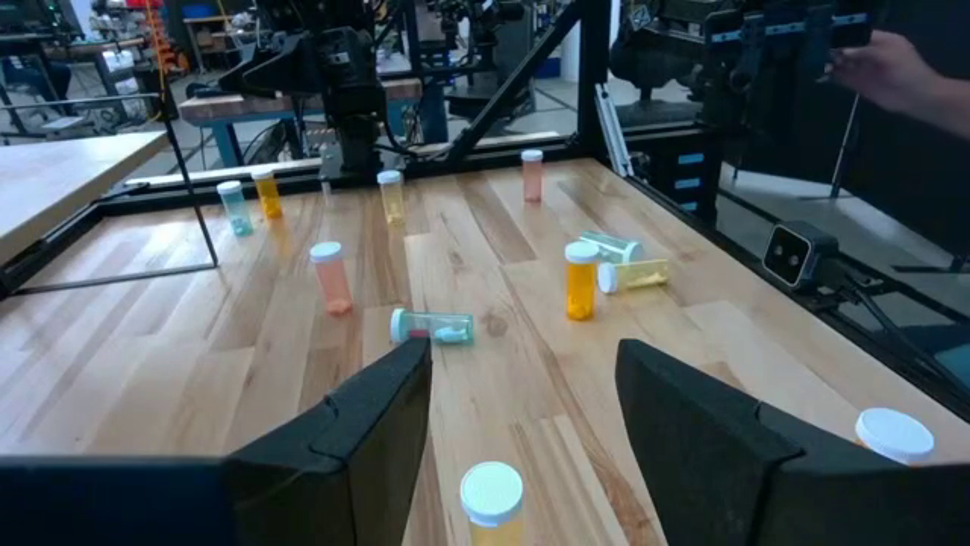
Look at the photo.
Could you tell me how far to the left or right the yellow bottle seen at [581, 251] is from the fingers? right: 6.1 cm
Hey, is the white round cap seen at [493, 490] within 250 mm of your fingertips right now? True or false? true
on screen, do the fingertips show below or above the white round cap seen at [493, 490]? above
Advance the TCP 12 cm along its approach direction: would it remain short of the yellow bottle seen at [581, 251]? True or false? true
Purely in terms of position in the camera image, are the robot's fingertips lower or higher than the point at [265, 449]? higher
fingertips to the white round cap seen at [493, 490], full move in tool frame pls left: 0.8 cm, down: 9.7 cm and forward: 6.4 cm
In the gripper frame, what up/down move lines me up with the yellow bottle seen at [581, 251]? down: 5.6 cm
